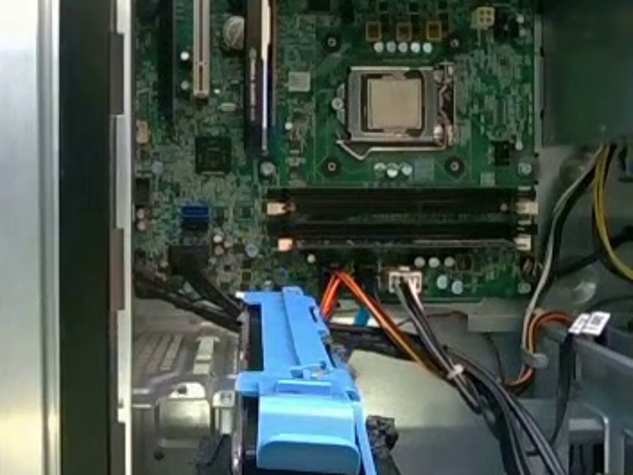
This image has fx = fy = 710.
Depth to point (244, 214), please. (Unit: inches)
Somewhere near 16.7 in.
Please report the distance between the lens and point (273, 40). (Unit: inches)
Its depth is about 13.9 in.
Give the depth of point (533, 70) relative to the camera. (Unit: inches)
The camera is 17.3 in from point (533, 70).
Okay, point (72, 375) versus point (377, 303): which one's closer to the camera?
Point (72, 375) is in front.
